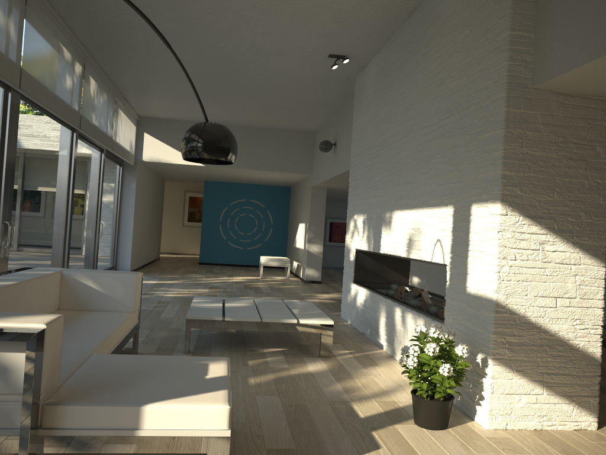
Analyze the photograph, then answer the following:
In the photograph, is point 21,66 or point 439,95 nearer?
point 439,95

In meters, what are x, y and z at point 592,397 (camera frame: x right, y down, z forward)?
(1.68, 1.03, 3.05)

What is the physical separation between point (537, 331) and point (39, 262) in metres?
4.73

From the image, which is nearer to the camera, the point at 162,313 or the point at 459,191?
the point at 459,191

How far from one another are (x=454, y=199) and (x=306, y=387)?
5.31 feet

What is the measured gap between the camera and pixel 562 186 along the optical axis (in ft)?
10.0

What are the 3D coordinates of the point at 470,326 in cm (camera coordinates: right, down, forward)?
(103, 65, 324)

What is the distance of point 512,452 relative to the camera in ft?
8.73

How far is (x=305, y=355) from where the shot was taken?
14.5 ft

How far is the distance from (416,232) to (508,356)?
1442 mm

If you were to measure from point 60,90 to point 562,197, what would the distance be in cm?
489

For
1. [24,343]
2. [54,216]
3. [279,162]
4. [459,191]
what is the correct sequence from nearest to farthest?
[24,343] < [459,191] < [54,216] < [279,162]

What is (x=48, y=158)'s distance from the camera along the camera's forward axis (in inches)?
216

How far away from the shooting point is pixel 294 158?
417 inches

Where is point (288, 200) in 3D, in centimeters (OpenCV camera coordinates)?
(-39, -54, 1404)

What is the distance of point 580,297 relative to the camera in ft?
10.0

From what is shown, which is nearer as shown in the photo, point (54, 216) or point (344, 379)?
point (344, 379)

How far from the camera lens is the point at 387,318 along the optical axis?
4.79 m

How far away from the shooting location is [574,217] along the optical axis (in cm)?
305

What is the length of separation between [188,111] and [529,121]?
7312 millimetres

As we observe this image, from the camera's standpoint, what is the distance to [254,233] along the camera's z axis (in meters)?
13.9

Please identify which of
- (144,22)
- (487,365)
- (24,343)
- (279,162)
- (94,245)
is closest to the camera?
(24,343)

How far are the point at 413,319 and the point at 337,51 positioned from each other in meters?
3.16
